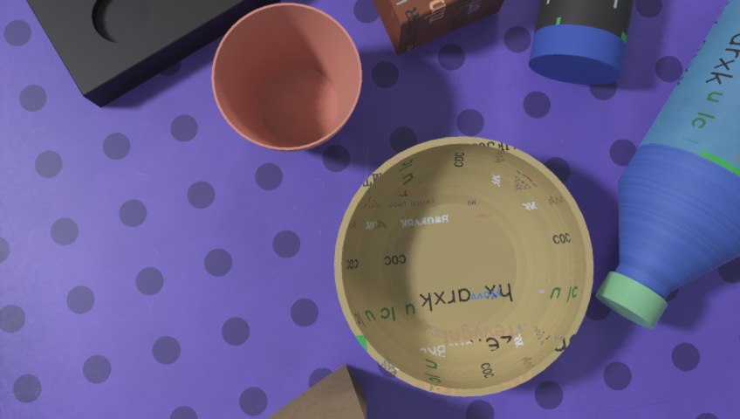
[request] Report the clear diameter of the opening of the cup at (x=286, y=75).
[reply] About 0.066 metres.
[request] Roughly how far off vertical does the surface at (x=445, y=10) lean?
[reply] About 0 deg.
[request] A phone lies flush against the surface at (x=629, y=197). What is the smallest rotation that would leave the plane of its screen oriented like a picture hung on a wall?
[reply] About 13 deg.
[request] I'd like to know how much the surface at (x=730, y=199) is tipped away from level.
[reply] About 8 deg.
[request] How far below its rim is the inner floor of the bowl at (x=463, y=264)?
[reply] About 0.042 metres.
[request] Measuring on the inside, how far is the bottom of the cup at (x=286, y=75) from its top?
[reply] About 0.059 metres.
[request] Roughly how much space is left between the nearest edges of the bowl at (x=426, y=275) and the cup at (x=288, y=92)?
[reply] About 0.025 metres.
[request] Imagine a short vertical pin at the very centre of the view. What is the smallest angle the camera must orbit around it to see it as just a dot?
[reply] About 5 deg.
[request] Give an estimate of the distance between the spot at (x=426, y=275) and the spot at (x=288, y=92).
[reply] About 0.120 metres.
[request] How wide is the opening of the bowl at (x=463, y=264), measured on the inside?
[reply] About 0.112 metres.
